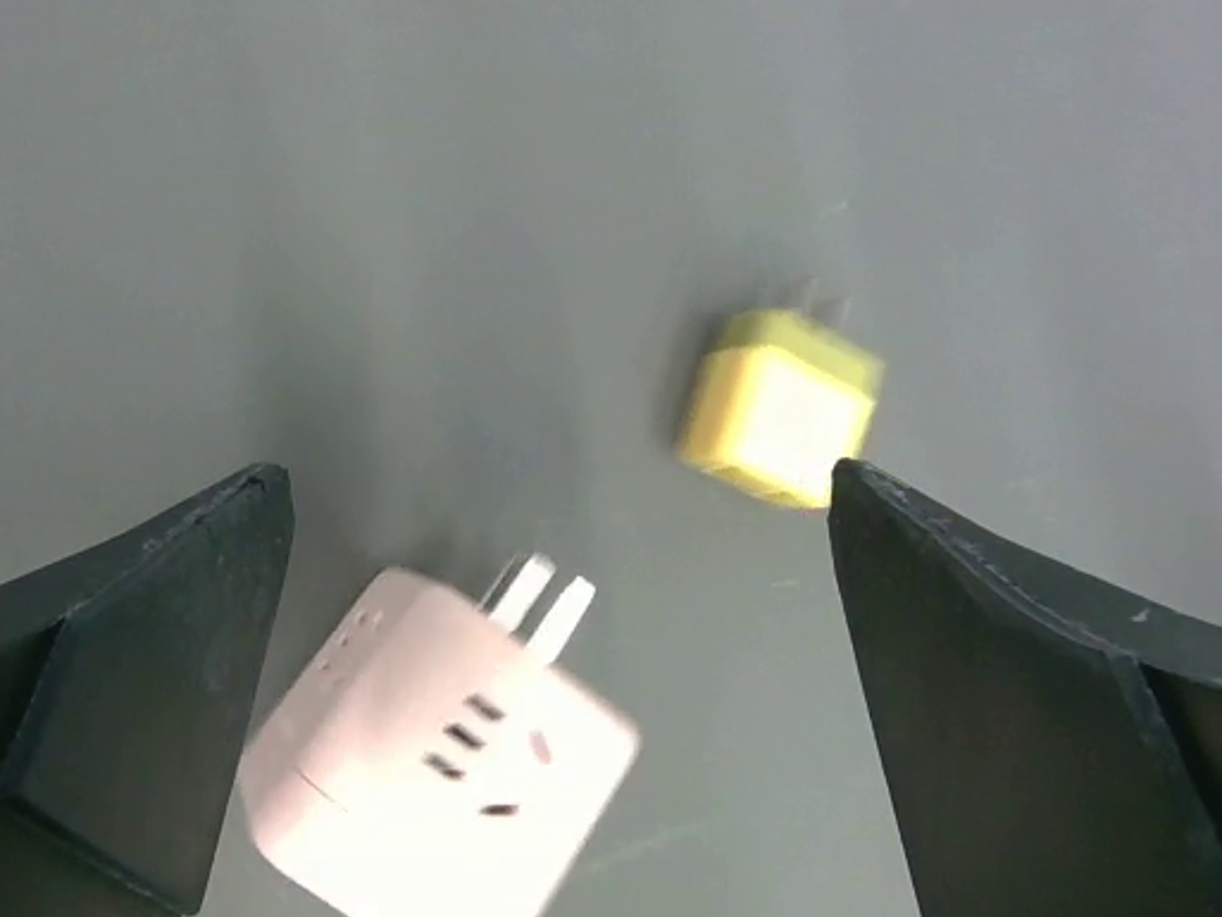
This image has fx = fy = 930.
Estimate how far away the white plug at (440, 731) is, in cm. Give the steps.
Real size ≈ 6.6 cm
Edges: (318, 652), (590, 829)
Size in the image = √((590 - 318)² + (829 - 652)²) = 325 px
Depth = focal length · real size / size in the image = 930 · 6.6 / 325 = 18.9 cm
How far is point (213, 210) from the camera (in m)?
0.231
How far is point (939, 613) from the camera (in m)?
0.104
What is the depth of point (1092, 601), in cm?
8.8
